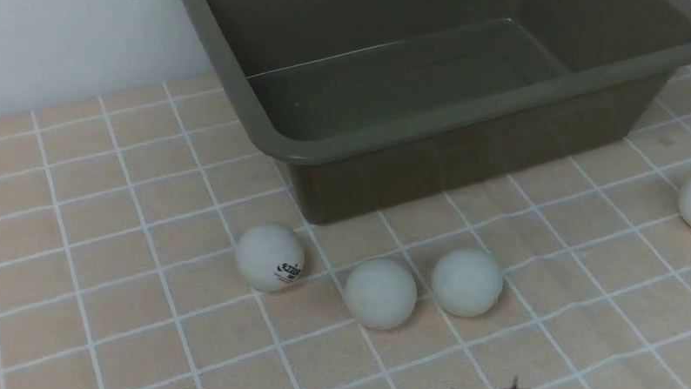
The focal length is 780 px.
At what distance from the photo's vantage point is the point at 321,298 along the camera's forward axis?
0.460 m

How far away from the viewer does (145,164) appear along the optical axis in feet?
1.774

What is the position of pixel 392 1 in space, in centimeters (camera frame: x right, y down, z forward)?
(3.7, -15.0, 62.4)

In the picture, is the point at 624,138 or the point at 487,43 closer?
the point at 624,138

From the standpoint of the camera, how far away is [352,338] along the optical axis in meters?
0.439

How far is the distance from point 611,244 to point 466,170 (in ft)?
0.332

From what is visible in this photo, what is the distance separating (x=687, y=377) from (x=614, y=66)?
0.599 ft

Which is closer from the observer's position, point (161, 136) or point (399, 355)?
point (399, 355)

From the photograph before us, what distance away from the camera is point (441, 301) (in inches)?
17.29

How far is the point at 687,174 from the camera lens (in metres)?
0.541

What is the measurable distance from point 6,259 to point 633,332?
1.228 feet

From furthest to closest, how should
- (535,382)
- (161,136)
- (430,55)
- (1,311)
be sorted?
1. (430,55)
2. (161,136)
3. (1,311)
4. (535,382)

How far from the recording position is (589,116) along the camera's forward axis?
1.667 ft

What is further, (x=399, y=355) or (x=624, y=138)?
(x=624, y=138)

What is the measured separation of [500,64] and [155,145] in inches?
10.75

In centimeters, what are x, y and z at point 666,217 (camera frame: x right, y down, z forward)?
(20.7, 1.6, 51.2)

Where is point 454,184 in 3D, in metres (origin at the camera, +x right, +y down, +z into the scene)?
(0.072, -0.007, 0.518)

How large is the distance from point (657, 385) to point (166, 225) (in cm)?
30.5

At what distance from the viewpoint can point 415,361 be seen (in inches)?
16.90

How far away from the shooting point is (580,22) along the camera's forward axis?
0.600 meters

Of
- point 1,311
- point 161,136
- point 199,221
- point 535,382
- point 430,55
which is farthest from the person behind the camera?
point 430,55

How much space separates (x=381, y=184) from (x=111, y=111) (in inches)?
8.86

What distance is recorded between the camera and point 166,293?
1.512ft
